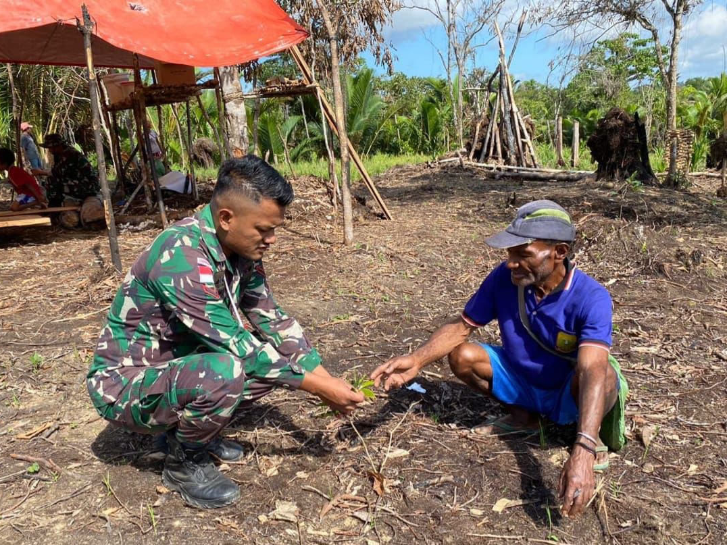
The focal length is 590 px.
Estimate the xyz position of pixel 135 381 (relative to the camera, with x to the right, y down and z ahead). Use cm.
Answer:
(-90, 43, 232)

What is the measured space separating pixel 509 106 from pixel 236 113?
25.5ft

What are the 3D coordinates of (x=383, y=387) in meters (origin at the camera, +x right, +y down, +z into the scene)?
(0.10, 0.61, 3.09)

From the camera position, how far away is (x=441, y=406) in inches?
128

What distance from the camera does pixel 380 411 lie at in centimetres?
321

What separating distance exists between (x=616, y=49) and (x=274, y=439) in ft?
85.9

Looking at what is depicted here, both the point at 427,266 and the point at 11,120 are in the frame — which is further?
the point at 11,120

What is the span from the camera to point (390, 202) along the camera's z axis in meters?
10.1

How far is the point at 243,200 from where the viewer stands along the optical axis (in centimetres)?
219

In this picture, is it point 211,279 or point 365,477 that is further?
point 365,477

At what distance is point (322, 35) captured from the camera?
42.4 ft

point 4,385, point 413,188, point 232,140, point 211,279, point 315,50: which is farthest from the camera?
point 315,50

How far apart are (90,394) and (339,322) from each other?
2.32 m

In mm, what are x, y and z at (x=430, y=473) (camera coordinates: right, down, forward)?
(302, 903, 2660)

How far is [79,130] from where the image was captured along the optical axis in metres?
14.7

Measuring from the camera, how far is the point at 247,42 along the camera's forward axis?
6.38 metres

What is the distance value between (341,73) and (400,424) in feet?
50.9

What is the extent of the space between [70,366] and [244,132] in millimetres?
5849

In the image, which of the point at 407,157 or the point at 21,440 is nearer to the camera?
the point at 21,440

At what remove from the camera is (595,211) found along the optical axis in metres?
7.63

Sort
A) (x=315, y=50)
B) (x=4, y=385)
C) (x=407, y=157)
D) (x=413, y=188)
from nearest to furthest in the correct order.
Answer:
(x=4, y=385), (x=413, y=188), (x=315, y=50), (x=407, y=157)

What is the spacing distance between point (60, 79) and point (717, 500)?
595 inches

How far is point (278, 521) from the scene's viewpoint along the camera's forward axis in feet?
7.74
